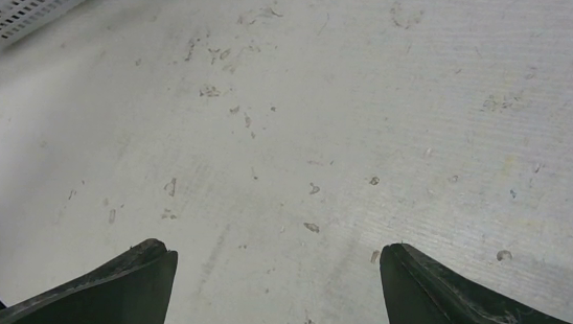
Question: Is the point at x=269, y=285 in excess of 60 centimetres from the lens?
[1] Yes
[2] No
Answer: [2] No

Question: Find the distance between the point at x=13, y=99 and the camera.
[1] 18 centimetres
[2] 30 centimetres
[3] 84 centimetres
[4] 50 centimetres
Answer: [4] 50 centimetres

Question: How far is the point at x=531, y=0 from where the picture was taken?
[1] 26 centimetres
[2] 13 centimetres
Answer: [1] 26 centimetres

Question: What's the depth of the point at x=389, y=186 in this frame?
[1] 14 centimetres
[2] 25 centimetres
Answer: [2] 25 centimetres

